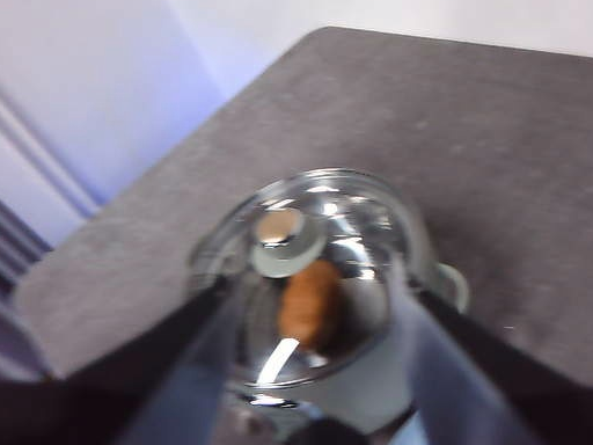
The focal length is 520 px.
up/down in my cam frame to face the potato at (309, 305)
Down.
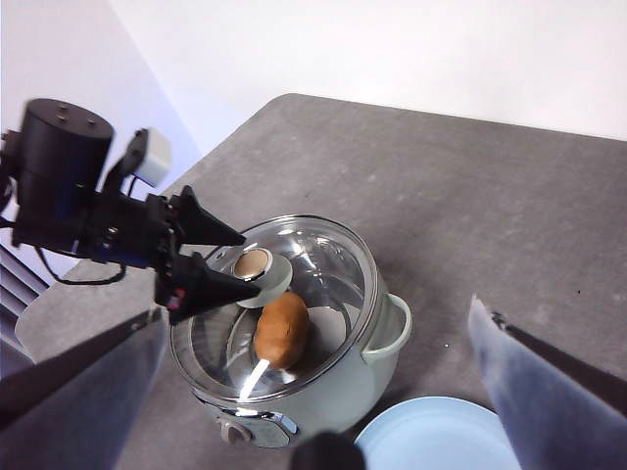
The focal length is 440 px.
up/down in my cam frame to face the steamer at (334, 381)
Down.
